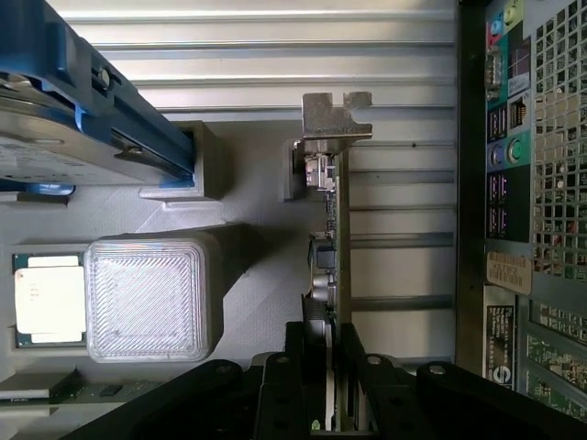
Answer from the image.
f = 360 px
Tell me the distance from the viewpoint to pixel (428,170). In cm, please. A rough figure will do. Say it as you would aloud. twenty-three centimetres
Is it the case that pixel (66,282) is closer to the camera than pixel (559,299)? no
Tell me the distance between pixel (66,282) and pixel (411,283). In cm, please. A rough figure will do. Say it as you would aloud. twenty centimetres
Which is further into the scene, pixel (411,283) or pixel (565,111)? pixel (411,283)
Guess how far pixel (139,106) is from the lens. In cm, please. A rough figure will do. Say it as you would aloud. twelve centimetres
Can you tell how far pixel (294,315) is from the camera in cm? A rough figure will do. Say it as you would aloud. twenty-two centimetres
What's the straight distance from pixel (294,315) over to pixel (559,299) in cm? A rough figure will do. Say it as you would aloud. thirteen centimetres
